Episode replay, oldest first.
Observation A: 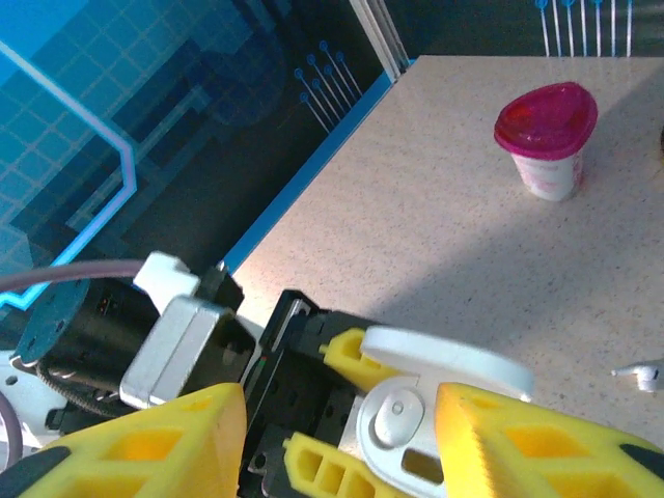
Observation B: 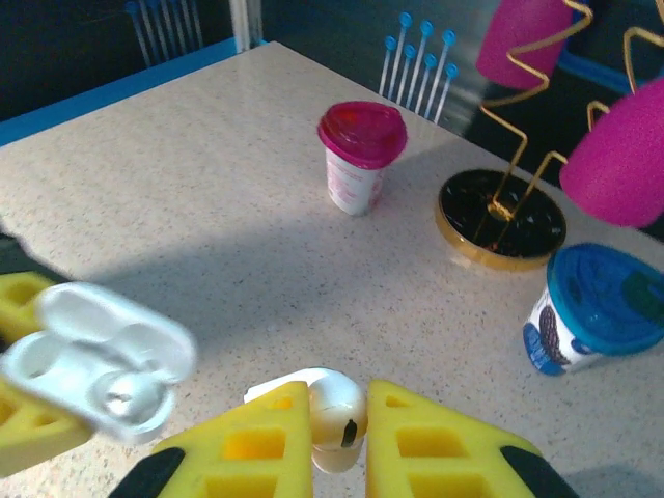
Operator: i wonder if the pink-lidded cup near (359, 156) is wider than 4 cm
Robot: Yes
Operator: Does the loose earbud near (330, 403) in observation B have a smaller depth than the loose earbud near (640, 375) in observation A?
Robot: Yes
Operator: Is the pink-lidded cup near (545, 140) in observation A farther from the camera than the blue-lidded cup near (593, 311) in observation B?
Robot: Yes
